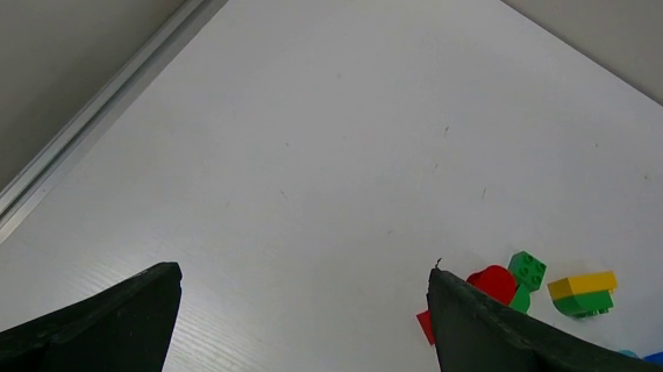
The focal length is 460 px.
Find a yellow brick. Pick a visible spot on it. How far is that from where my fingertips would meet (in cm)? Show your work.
Where the fingertips would meet: pixel (301, 277), depth ~ 14.9 cm
Yellow brick: pixel (600, 280), depth ~ 48.6 cm
Ahead = object depth - fingertip depth = 48.6 - 14.9 = 33.7 cm
Right of the fingertips ~ 30.8 cm
Down from the fingertips ~ 4.2 cm
Straight-line distance = sqrt(ahead**2 + right**2 + down**2) = sqrt(33.7**2 + 30.8**2 + 4.2**2) = 45.8 cm
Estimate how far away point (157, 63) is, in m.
0.483
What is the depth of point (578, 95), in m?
0.626
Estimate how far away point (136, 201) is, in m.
0.419
